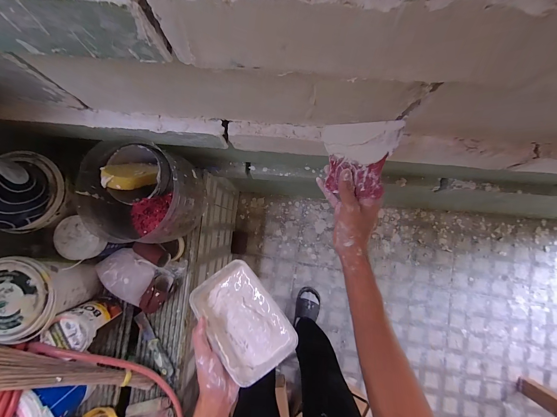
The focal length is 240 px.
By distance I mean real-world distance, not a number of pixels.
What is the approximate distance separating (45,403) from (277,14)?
86.4 centimetres

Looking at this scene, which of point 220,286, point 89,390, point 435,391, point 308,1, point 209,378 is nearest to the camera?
point 308,1

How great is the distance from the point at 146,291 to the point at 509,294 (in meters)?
1.561

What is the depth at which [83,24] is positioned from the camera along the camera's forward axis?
23.7 centimetres

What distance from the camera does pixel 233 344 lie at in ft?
1.318

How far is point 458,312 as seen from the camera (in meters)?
1.167

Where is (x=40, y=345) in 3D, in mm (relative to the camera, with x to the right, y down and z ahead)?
(-546, 314, 547)

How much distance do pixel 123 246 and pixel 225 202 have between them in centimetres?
43.2

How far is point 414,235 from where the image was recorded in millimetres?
1209

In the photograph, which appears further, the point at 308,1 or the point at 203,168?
the point at 203,168

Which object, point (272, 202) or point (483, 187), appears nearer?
point (483, 187)

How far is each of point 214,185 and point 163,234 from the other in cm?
32.7

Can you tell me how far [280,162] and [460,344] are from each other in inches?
49.63

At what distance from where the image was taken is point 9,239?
60.9cm

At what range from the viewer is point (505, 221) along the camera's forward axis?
3.796ft

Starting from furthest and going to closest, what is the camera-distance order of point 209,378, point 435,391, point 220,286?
point 435,391 > point 220,286 > point 209,378

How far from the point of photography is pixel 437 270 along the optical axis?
3.896 feet

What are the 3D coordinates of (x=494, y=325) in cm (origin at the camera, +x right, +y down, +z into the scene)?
(104.5, 56.8, 115.4)

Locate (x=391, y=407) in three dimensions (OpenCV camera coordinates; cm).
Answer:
(14.4, 25.6, 30.6)

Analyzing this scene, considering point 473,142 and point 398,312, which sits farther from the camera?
point 398,312

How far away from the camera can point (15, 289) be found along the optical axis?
0.515 meters

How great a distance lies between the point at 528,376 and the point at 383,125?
5.228ft

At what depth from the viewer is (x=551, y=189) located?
66.1 centimetres
